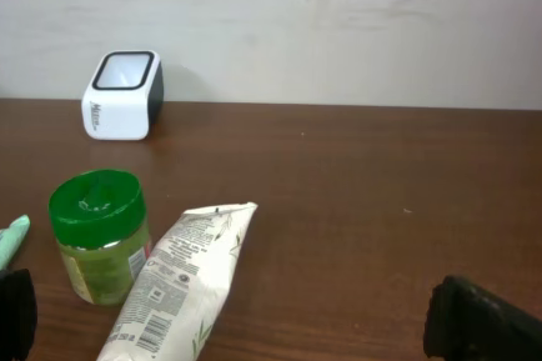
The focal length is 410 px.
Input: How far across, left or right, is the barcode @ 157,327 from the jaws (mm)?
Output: left: 40 mm
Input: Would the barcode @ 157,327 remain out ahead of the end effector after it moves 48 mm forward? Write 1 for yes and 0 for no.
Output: 1
